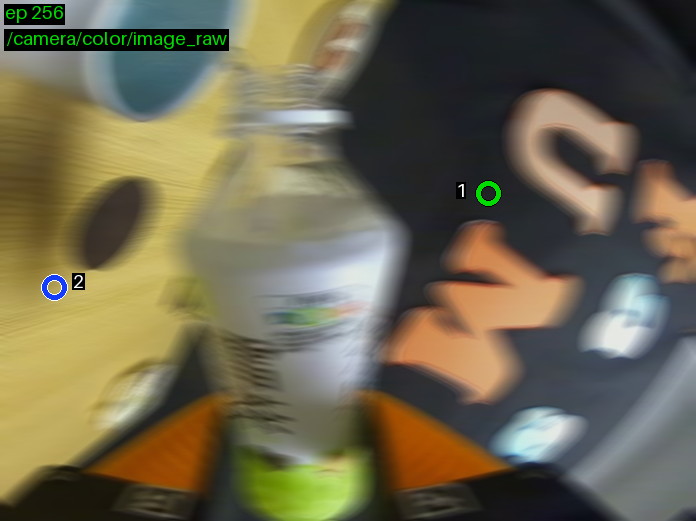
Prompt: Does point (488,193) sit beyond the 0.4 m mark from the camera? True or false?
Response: True

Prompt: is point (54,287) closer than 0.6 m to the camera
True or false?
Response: True

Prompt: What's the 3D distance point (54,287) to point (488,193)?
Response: Approximately 0.741 m

